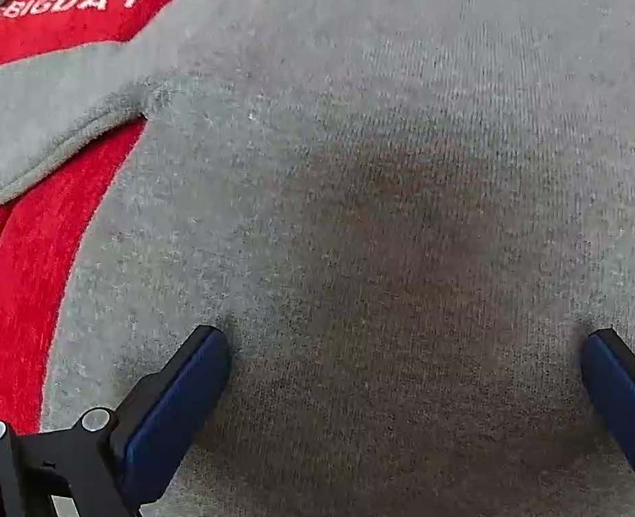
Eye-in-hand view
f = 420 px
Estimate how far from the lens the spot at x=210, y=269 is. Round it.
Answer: 13cm
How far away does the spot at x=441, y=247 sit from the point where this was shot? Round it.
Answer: 12cm
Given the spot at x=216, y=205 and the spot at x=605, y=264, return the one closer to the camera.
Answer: The spot at x=605, y=264
